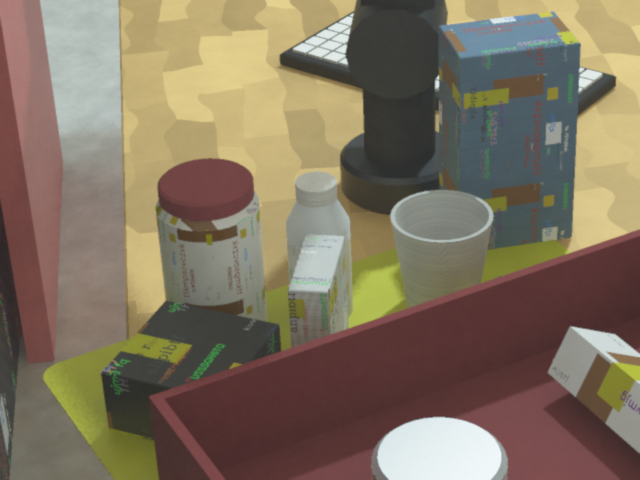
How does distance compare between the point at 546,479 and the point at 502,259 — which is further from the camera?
the point at 502,259

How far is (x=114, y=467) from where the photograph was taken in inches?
41.99

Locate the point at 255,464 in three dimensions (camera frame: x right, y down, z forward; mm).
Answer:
(-42, 148, 1058)

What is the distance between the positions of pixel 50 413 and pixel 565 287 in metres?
1.478

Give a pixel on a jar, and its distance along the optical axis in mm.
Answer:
(212, 238), 1117 mm

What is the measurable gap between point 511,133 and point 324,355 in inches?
10.83

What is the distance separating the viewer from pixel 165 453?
3.311 ft

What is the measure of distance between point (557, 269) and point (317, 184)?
7.14 inches

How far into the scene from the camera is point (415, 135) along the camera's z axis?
4.316ft

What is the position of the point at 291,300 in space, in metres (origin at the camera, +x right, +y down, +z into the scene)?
(-0.019, 0.041, 1.087)

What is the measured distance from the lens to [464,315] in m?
1.097

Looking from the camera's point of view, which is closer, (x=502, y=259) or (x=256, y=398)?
(x=256, y=398)

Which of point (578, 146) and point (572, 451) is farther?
point (578, 146)

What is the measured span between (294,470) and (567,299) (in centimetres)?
23.7

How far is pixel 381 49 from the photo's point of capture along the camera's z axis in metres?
1.260

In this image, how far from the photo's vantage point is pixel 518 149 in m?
1.235

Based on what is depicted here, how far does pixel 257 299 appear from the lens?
116.5cm

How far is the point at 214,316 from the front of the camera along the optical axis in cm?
112.5
